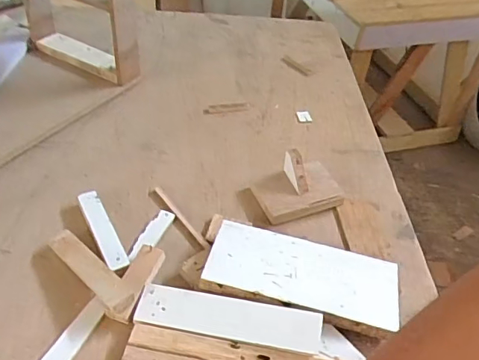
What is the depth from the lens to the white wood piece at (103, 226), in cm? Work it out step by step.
Edge pixels: (85, 192), (120, 268)
Actual span across the view: about 10.5 cm
Apparent span = sqrt((120 - 85)^2 + (268 - 192)^2) = 84 px
Focal length: about 500 px
Distance from the camera = focal length * actual span / apparent span = 500 * 10.5 / 84 = 62.5 cm
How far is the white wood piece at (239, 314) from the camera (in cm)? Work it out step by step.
Edge pixels: (138, 303), (321, 335)
Actual span across the view: about 19.9 cm
Apparent span = sqrt((321 - 138)^2 + (335 - 303)^2) = 186 px
Distance from the camera = focal length * actual span / apparent span = 500 * 19.9 / 186 = 53.5 cm
